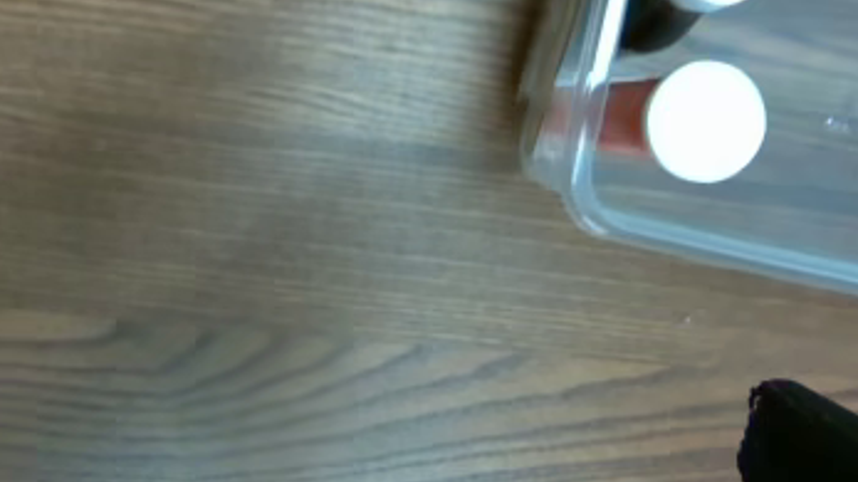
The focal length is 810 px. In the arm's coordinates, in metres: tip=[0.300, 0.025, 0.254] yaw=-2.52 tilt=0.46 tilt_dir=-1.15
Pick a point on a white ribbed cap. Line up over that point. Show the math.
White ribbed cap: pixel (708, 107)
Going straight down, the gripper lands at: (296, 195)
Error right in the picture ≈ 0.113 m
Error up in the picture ≈ 0.039 m
Picture right, in the arm's axes = (cos(yaw), sin(yaw)) = (cos(-2.52), sin(-2.52)) = (-0.813, -0.582)
Picture up, in the arm's axes = (-sin(yaw), cos(yaw)) = (0.582, -0.813)
Move = error right × picture right + error up × picture up = 0.113 × (-0.813, -0.582) + 0.039 × (0.582, -0.813) = (-0.069, -0.097) m
New position = tip + move = (0.300, 0.025) + (-0.069, -0.097) = (0.231, -0.072) m
Length of the move = √((-0.069)² + (-0.097)²) = 0.119 m
Lined up to begin with (within 0.02 m)? 0.119 ≥ 0.02, so no
